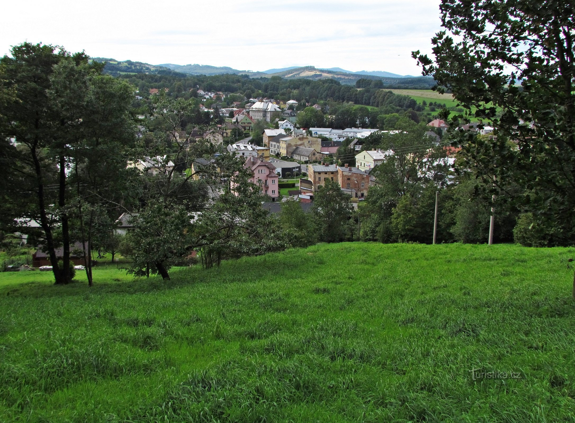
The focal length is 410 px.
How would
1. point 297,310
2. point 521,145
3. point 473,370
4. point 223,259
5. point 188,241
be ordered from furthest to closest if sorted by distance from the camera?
point 223,259 > point 188,241 > point 297,310 > point 521,145 > point 473,370

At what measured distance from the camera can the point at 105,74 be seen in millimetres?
18656

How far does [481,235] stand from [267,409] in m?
31.3

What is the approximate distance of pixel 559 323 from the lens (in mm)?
6637

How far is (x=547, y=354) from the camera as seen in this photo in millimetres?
5379

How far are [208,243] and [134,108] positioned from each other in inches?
300

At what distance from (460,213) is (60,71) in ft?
94.0

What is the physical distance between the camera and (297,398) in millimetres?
4496

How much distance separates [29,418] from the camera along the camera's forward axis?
3984 mm

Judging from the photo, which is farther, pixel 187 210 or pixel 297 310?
pixel 187 210

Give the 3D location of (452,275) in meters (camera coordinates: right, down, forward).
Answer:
(5.06, 1.96, 12.59)

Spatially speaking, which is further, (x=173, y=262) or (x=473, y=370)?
(x=173, y=262)

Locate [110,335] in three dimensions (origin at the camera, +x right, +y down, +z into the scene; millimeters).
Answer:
(-2801, 1954, 6473)

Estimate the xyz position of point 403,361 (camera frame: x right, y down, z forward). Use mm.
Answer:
(1543, 1991, 5441)

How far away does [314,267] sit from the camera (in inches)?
603

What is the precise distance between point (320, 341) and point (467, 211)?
2906 cm

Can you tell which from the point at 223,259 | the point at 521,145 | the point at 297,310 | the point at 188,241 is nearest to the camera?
the point at 521,145

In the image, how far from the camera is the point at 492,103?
273 inches

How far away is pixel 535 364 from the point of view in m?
5.12

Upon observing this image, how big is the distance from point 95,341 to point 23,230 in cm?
1411

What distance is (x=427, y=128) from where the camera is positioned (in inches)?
1747

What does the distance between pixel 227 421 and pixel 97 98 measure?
14.0 meters

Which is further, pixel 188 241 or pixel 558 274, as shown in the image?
pixel 188 241
